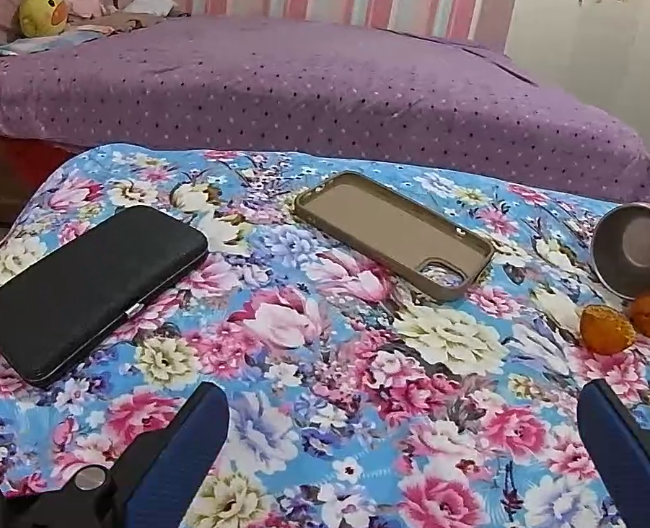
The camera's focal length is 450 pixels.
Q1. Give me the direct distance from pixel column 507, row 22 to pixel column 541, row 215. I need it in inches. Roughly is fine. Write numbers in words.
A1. eighty-four inches

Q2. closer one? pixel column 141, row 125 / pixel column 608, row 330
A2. pixel column 608, row 330

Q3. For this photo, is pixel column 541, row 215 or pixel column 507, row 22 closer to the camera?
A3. pixel column 541, row 215

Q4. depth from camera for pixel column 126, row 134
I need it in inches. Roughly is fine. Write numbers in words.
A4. thirty-seven inches

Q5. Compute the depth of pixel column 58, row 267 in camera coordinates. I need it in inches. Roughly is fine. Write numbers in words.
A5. ten inches

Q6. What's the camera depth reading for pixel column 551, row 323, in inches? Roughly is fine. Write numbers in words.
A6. eleven inches

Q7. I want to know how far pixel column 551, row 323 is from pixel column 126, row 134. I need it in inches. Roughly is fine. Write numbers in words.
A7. thirty-eight inches

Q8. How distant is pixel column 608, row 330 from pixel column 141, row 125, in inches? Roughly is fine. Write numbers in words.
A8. thirty-nine inches

